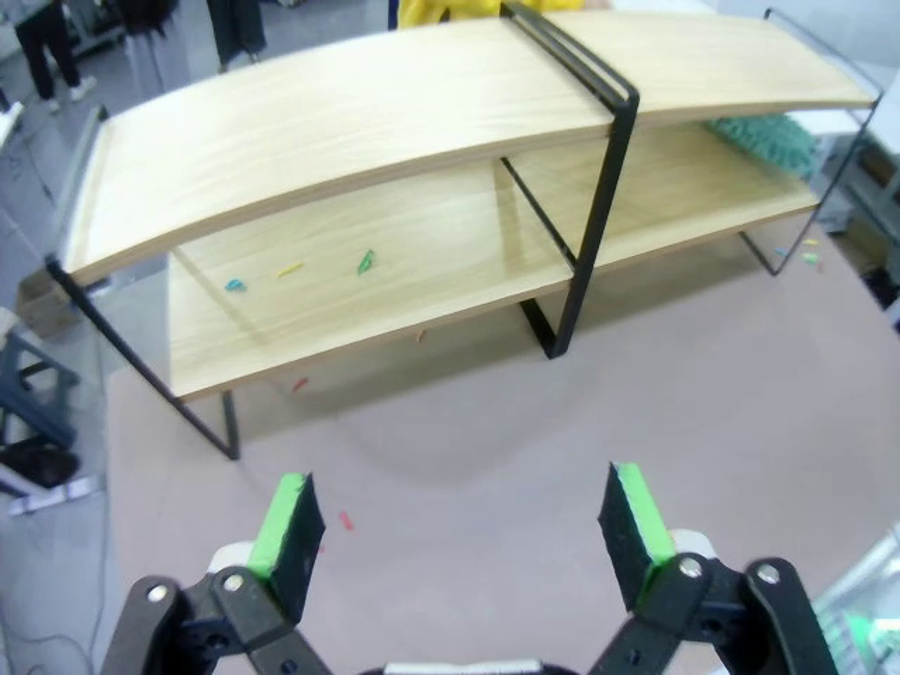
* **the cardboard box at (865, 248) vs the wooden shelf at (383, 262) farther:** the cardboard box
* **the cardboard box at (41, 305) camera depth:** 149.6 centimetres
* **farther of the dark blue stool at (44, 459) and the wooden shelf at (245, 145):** the dark blue stool
